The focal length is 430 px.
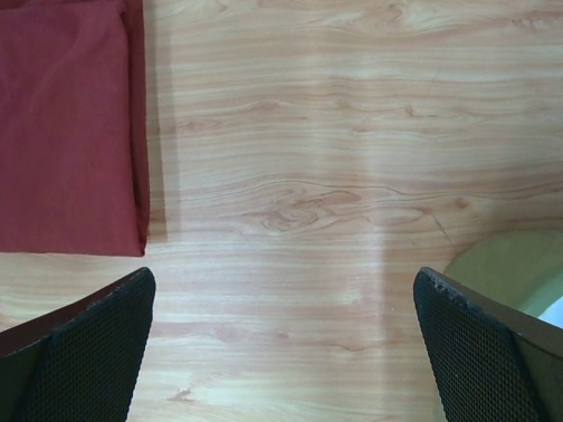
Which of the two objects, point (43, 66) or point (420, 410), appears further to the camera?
point (420, 410)

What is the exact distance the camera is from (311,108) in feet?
1.135

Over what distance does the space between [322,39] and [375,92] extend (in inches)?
2.30

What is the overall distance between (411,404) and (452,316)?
0.938 feet

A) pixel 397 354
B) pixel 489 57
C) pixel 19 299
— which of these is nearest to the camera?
pixel 489 57

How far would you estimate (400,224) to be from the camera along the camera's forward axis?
1.135 feet

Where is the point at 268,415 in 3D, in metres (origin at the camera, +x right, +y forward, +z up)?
(-0.011, 0.377, -0.181)

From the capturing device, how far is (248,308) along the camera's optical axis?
0.369 m

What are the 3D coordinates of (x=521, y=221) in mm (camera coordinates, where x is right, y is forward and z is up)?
(188, 334, -8)

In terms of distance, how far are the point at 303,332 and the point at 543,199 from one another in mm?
219

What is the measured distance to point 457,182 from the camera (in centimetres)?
33.7

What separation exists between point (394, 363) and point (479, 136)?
0.196m

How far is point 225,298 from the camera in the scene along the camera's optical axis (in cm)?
37.1

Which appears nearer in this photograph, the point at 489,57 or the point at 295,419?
the point at 489,57

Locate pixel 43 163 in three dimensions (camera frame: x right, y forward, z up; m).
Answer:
(-0.188, 0.342, 0.037)

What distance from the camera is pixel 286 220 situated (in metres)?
0.358

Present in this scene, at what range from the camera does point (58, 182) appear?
0.341 metres

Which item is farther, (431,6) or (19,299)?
(19,299)

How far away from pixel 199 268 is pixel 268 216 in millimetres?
76

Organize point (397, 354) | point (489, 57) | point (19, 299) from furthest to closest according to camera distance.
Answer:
point (19, 299), point (397, 354), point (489, 57)

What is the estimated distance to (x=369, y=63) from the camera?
0.336 meters

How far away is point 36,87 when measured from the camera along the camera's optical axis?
33.9 cm

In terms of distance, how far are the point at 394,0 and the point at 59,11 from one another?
0.257m
